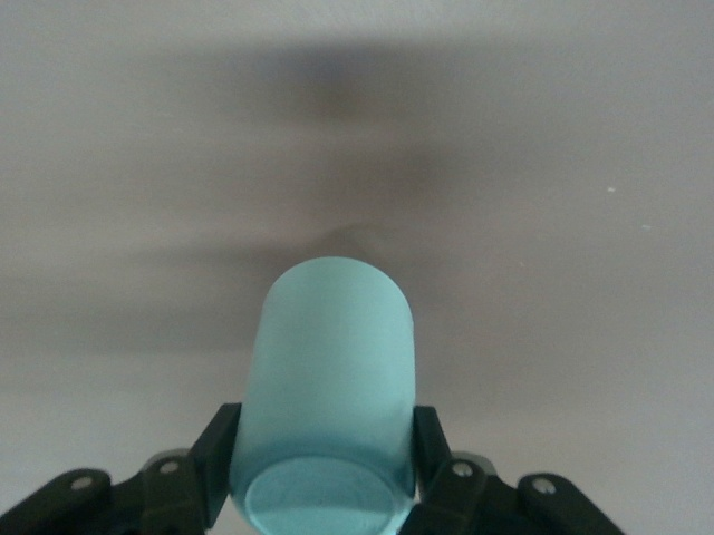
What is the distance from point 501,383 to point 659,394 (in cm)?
11.2

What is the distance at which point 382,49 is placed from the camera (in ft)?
0.628

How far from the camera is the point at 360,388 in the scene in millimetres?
133

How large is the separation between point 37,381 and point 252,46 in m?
0.272

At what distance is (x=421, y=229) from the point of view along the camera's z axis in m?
0.235

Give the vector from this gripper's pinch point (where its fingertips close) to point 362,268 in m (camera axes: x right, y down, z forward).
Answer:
(0.012, -0.060, 0.019)

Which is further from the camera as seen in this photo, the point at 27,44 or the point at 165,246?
the point at 165,246

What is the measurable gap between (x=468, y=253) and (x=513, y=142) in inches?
2.52

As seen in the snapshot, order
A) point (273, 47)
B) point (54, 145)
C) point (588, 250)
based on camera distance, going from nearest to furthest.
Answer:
point (273, 47) → point (54, 145) → point (588, 250)

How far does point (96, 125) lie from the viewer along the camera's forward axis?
8.23 inches

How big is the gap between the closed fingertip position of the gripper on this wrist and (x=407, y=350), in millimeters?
41

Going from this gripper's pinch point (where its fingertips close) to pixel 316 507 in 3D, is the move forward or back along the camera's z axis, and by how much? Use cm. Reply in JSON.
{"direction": "back", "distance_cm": 3.7}

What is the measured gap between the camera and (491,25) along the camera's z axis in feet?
0.610

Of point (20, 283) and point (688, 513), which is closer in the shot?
point (20, 283)

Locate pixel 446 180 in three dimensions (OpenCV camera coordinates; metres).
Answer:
(0.045, -0.046, 0.221)

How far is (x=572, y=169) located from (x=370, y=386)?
0.159m

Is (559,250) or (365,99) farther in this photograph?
(559,250)

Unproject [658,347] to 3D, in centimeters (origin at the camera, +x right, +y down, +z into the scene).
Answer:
(19.2, 5.0, 27.5)

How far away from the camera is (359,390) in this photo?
0.436 feet

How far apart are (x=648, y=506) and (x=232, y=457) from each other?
15.49 inches

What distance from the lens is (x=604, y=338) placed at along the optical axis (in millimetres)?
272

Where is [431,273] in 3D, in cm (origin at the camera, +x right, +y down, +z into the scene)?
(4.1, 0.3, 25.0)

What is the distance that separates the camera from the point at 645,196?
22.4cm

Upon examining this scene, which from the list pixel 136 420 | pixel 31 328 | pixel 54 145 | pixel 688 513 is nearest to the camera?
pixel 54 145

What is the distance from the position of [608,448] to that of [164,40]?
38.9 cm

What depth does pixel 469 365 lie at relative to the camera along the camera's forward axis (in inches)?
11.21

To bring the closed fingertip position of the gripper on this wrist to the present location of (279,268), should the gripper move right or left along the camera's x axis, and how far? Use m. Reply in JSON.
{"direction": "left", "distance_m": 0.035}
